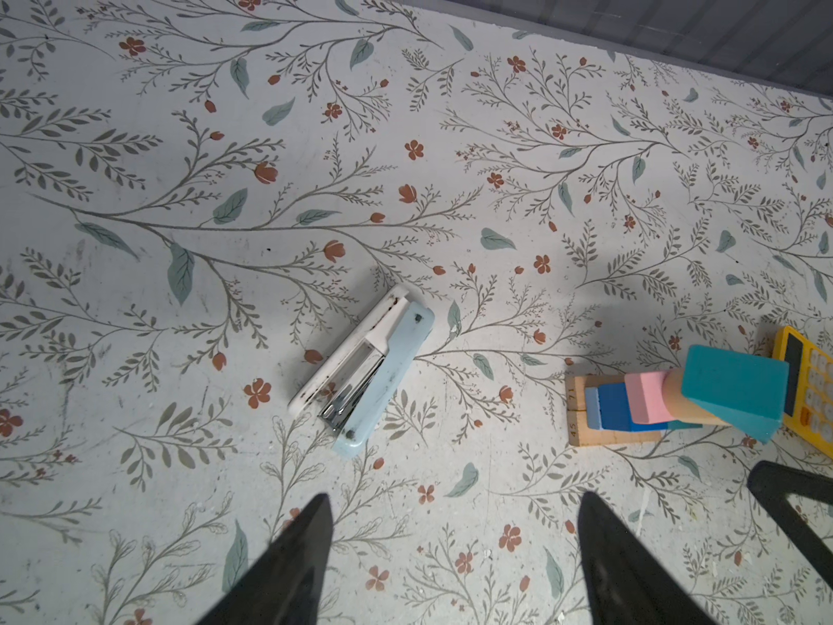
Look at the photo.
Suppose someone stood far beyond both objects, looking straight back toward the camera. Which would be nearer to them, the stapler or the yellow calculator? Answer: the yellow calculator
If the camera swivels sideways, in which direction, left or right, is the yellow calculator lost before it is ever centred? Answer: left
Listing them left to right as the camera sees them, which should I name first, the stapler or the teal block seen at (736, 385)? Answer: the stapler
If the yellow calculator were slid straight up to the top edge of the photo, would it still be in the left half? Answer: no
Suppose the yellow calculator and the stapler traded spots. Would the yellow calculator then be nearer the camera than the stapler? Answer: yes
